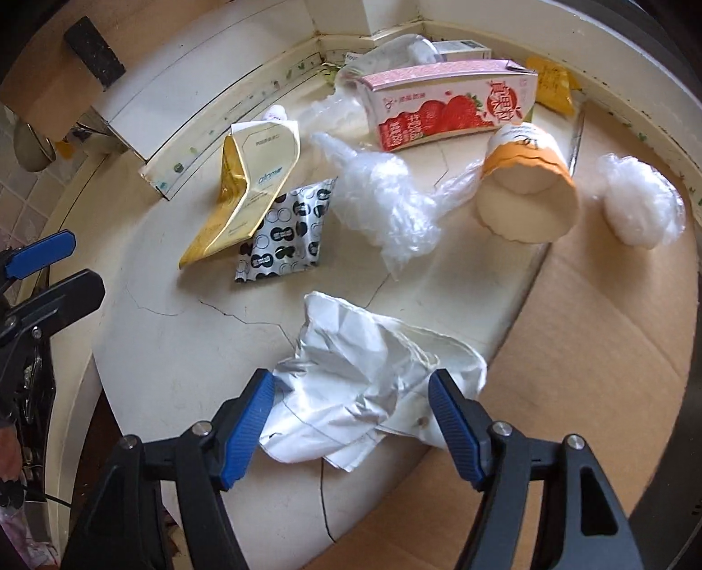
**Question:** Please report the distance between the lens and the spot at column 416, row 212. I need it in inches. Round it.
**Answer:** The spot at column 416, row 212 sits about 5 inches away.

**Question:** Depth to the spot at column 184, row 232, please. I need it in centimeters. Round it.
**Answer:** The spot at column 184, row 232 sits about 20 centimeters away.

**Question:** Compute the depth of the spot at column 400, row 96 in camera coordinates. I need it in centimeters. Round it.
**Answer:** Its depth is about 14 centimeters.

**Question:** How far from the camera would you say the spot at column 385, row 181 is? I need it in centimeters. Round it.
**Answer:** Estimated at 12 centimeters.

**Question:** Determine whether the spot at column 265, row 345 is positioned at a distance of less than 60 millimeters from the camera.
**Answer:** no

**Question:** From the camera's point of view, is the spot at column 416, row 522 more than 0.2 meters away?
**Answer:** no

